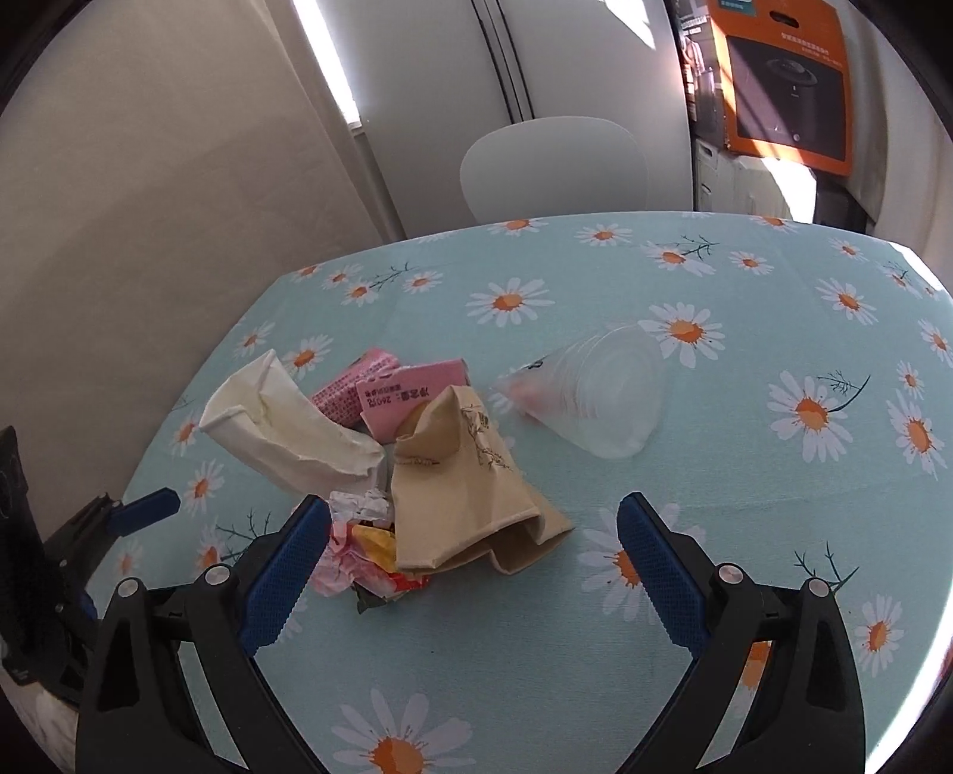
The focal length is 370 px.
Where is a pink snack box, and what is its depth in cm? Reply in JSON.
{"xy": [388, 396], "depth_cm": 19.4}
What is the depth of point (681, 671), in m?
0.091
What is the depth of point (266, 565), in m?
0.072
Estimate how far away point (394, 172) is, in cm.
102.0
